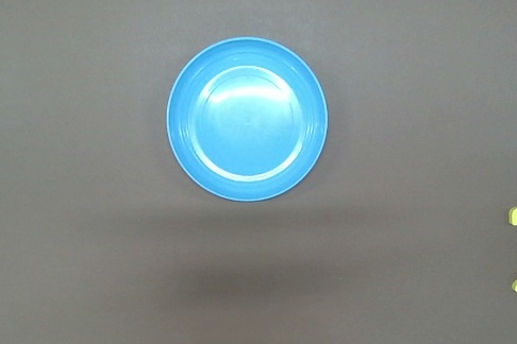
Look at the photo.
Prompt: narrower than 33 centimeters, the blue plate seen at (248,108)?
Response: Yes.

